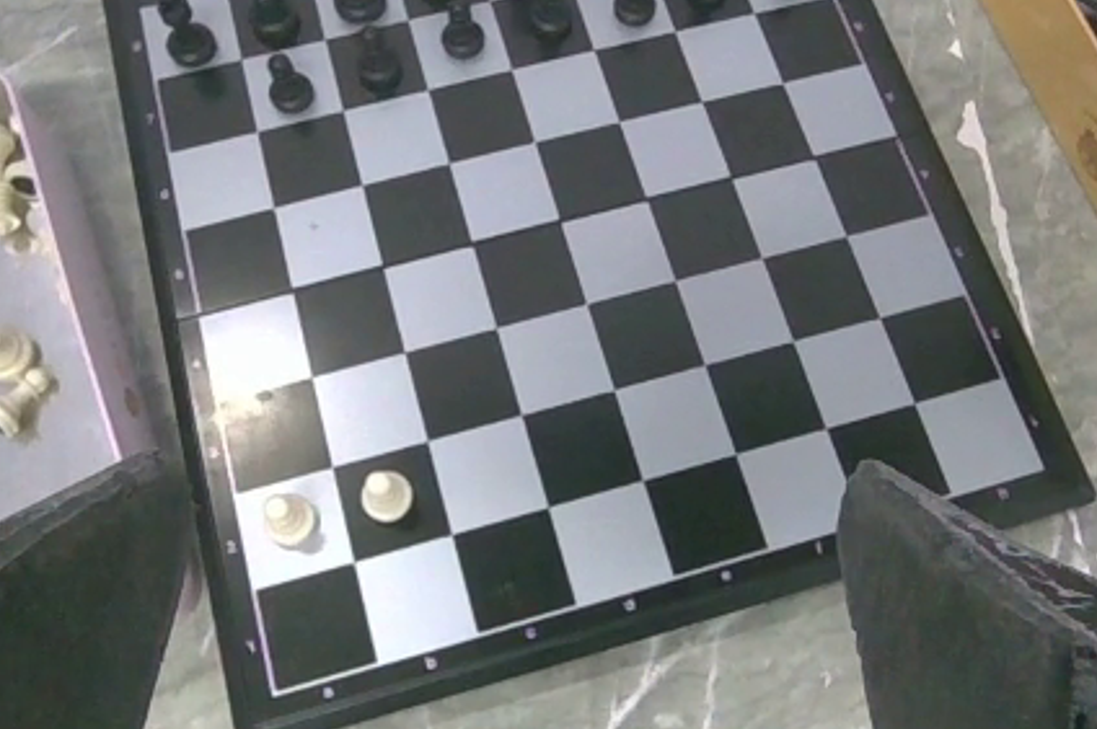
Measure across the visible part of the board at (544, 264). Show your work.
Actual size: about 27.9 cm
Opposite edges: (172, 373), (937, 150)
Apparent size = sqrt((937 - 172)^2 + (373 - 150)^2) = 797 px
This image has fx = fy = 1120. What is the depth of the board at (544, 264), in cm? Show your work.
Depth = focal length * actual size / apparent size = 1120 * 27.9 / 797 = 39.2 cm
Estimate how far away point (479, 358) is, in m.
0.37
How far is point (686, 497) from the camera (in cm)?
35.9
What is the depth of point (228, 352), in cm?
37.4
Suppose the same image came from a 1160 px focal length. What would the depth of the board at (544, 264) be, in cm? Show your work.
Depth = focal length * actual size / apparent size = 1160 * 27.9 / 797 = 40.6 cm
